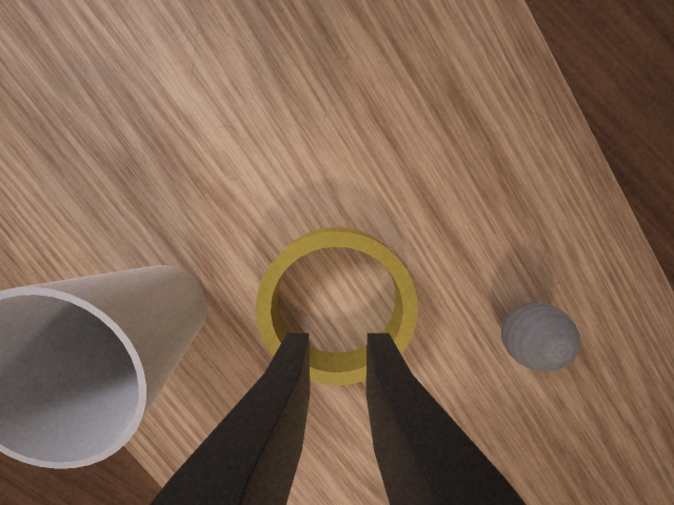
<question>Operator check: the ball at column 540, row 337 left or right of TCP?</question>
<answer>right</answer>
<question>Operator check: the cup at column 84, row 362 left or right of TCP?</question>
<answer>left</answer>
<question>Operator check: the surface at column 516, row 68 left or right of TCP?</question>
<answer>right</answer>
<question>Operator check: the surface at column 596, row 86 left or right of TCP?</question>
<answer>right</answer>
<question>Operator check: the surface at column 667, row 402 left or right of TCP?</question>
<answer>right</answer>
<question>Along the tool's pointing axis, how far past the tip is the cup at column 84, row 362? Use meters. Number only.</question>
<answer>0.057</answer>
